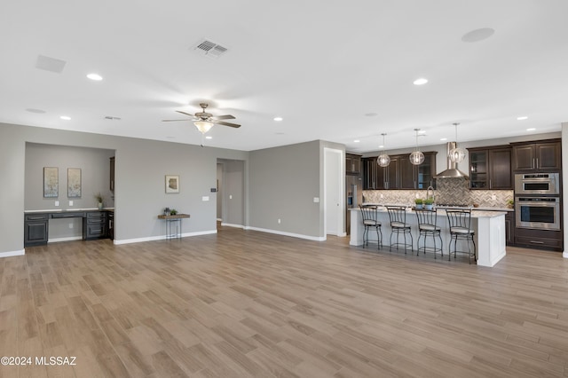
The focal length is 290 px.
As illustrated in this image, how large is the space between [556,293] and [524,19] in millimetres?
3629

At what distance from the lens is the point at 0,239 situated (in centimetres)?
606

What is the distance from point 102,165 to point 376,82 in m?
8.15

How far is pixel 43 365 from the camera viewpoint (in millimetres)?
2346

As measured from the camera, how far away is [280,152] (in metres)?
9.18

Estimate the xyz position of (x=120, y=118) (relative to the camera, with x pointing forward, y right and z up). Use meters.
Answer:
(5.66, -3.19, 1.38)

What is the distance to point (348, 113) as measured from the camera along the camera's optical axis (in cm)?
532

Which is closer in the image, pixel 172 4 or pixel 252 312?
pixel 172 4

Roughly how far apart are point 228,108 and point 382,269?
12.7 feet

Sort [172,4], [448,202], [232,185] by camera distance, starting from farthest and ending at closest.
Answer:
1. [232,185]
2. [448,202]
3. [172,4]

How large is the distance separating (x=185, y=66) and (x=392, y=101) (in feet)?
10.2

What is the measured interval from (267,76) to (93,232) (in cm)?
722

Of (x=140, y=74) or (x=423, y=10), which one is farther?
(x=140, y=74)

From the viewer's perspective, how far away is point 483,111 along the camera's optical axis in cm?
515

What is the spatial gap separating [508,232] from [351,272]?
16.9 feet

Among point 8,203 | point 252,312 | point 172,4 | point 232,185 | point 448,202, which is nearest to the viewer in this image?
point 172,4

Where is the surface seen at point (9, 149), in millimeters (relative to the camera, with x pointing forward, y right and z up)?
(6145, -5809, 835)

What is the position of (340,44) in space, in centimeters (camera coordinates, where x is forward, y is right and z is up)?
(280, 54, 139)

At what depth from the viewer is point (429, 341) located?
269 centimetres

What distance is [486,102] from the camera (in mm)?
4633

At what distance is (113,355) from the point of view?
8.11ft

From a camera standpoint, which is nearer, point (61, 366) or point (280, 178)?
point (61, 366)

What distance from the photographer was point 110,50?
2.89m
